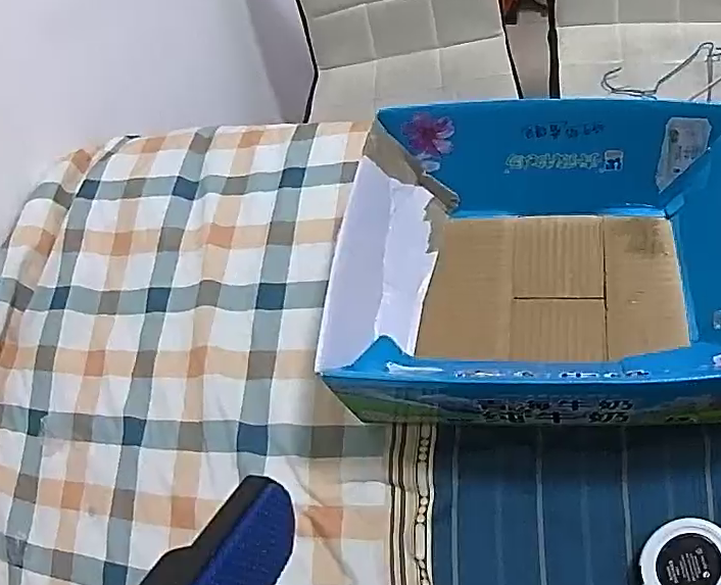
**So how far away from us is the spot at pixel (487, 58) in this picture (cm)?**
119.3 cm

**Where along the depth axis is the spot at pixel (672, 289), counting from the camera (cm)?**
50.7 cm

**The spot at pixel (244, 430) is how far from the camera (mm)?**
568 mm

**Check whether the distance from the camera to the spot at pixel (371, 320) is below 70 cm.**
yep

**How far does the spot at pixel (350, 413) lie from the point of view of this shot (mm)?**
547 mm

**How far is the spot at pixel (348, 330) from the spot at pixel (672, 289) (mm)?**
287 mm

